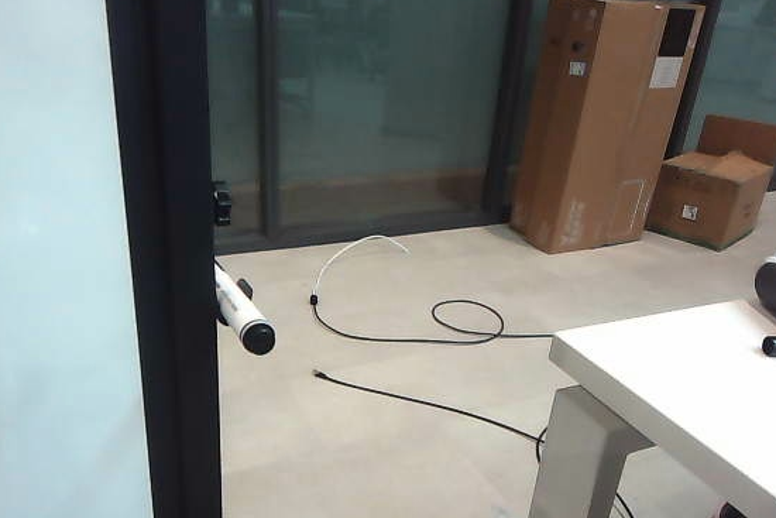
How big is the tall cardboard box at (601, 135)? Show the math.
Physical size ≈ 95.5 cm
Opposite edges: (581, 247), (627, 0)
Size in pixels = √((627 - 581)² + (247 - 0)²) = 251 px
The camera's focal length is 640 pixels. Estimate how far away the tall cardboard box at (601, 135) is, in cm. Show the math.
Depth = focal length × physical size / size in pixels = 640 × 95.5 / 251 = 243.5 cm
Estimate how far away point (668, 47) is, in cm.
248.1
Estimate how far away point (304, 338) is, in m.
1.963
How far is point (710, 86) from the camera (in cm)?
305.0
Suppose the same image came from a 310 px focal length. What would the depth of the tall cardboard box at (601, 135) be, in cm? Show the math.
Depth = focal length × physical size / size in pixels = 310 × 95.5 / 251 = 117.9 cm
